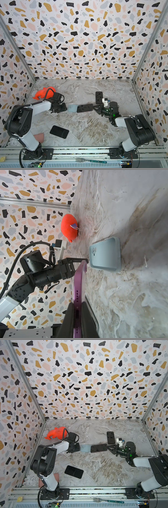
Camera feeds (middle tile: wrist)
How far away does the purple-edged phone near 80,283 sit from the point where this was shot? Roughly is fine. Tell me briefly.
3 in or so.
I'm trying to figure out if the orange plush toy near 68,227 or the point at 38,254 is closer to the camera. Which? Tell me briefly.
It looks like the point at 38,254 is nearer.
What's the range from the camera to the point at 43,315? Roughly is fine. Tell me briefly.
I'd estimate 28 in.
How long would a straight line from the orange plush toy near 68,227 to the purple-edged phone near 80,283 be? Roughly is fine. Tell me briefly.
My estimate is 17 in.
depth check: the point at 1,277 beyond the point at 32,264? Return a boolean.
True
The point at 3,199 vs the point at 122,234, which is nearer the lens? Tell me briefly.
The point at 122,234, it seems.
How far is it from the point at 1,277 over to the point at 3,199? Roughly is fine. Tell me briefly.
approx 21 in
